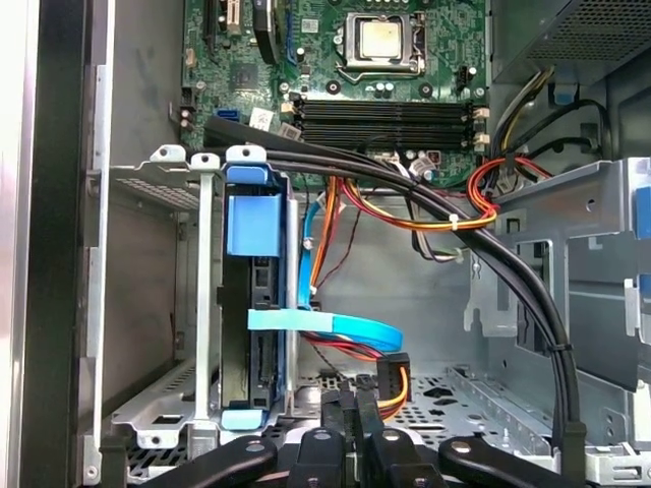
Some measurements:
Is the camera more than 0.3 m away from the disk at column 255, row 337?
No.
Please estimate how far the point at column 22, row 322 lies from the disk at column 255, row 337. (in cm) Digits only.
9.2
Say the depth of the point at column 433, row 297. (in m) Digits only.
0.333
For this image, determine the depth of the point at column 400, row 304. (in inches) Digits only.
13.1
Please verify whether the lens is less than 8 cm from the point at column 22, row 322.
No.
